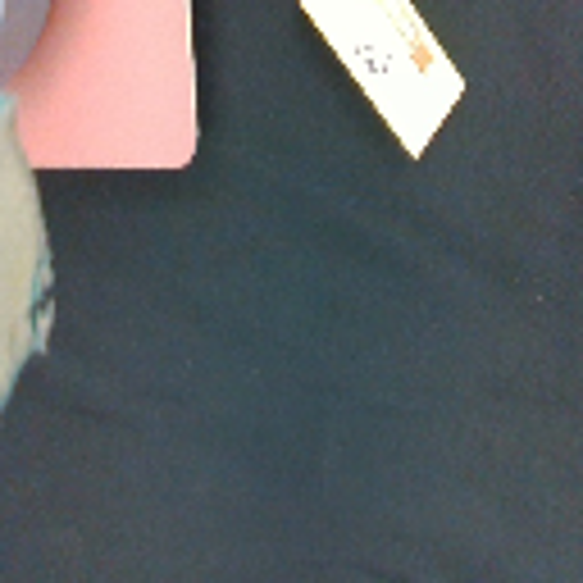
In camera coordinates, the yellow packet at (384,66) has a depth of 27.5cm.
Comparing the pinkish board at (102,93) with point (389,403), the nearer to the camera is the pinkish board at (102,93).
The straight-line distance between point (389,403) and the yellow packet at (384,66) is 17.0cm.
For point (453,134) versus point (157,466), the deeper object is point (157,466).
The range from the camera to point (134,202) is 32.4cm.
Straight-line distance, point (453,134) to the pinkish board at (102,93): 18.9cm.
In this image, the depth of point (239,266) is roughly 33.8cm.
